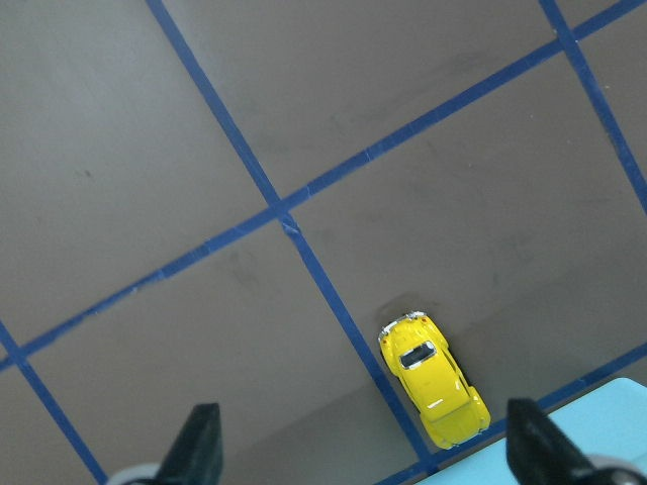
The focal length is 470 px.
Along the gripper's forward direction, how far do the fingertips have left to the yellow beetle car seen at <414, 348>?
Along where the gripper points, the separation between its tips and the yellow beetle car seen at <414, 348> is 0.175 meters.
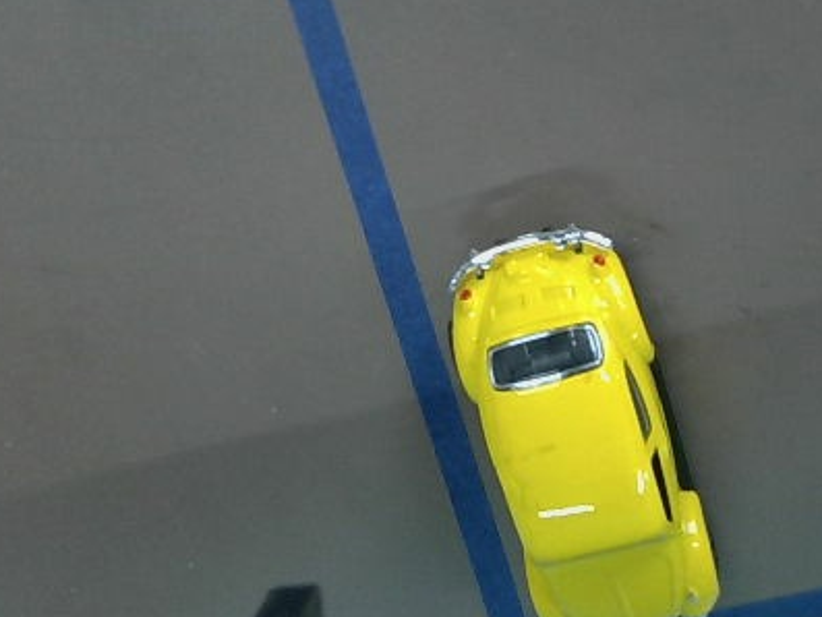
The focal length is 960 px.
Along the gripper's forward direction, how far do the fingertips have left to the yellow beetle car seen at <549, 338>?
Along where the gripper points, the separation between its tips and the yellow beetle car seen at <549, 338> is 0.055 meters.
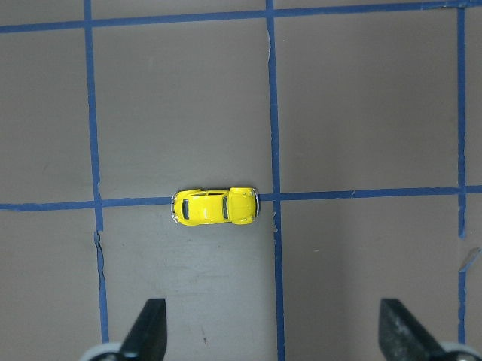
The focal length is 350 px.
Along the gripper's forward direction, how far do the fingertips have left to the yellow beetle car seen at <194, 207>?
Along where the gripper points, the separation between its tips and the yellow beetle car seen at <194, 207> is 0.280 meters.
